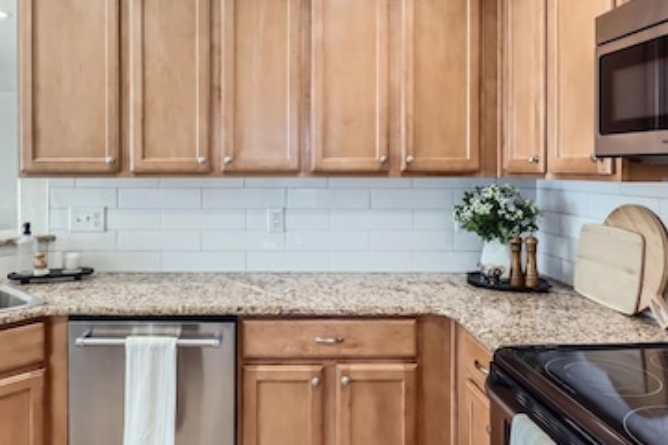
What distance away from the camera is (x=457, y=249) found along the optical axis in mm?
2691

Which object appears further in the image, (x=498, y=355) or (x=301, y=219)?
(x=301, y=219)

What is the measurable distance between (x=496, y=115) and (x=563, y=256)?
0.66m

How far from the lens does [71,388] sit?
2008 mm

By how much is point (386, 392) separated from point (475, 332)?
478 mm

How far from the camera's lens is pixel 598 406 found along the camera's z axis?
124 cm

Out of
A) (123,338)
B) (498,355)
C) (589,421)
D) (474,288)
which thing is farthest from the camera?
(474,288)

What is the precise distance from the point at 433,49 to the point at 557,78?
21.9 inches

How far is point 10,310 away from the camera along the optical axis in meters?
1.89

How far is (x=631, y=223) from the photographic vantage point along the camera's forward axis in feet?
6.45

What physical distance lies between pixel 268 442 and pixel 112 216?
1.21m

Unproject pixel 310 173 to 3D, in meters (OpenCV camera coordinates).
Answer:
(-0.10, -0.21, 2.27)

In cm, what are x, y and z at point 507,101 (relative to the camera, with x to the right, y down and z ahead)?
(68, -49, 224)

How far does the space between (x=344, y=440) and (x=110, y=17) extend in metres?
1.86

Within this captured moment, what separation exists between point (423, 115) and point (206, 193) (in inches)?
40.9

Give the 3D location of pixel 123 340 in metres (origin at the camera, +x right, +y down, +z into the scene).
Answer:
(-0.75, 0.41, 1.97)

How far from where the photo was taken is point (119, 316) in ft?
6.51

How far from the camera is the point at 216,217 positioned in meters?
2.56

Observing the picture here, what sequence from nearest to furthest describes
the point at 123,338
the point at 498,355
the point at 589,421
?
the point at 589,421 < the point at 498,355 < the point at 123,338

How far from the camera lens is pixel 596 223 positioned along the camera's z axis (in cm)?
222

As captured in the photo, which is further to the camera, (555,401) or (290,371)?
(290,371)

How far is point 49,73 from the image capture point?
210 centimetres

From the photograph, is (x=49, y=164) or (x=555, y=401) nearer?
(x=555, y=401)
